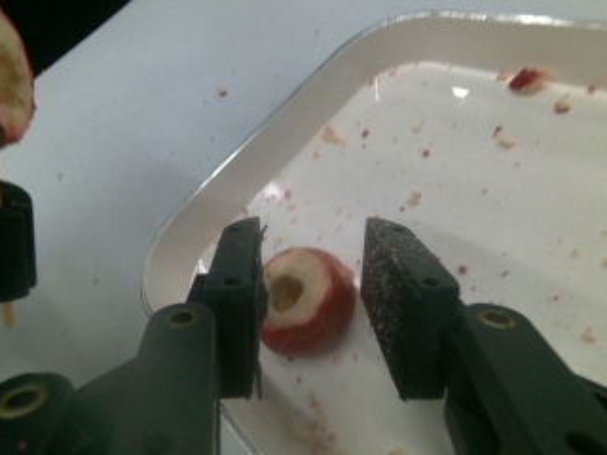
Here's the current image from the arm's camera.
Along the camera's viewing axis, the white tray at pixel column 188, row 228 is 0.150 m out.
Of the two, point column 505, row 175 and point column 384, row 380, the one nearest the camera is point column 384, row 380.
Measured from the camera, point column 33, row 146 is 0.278 m away.
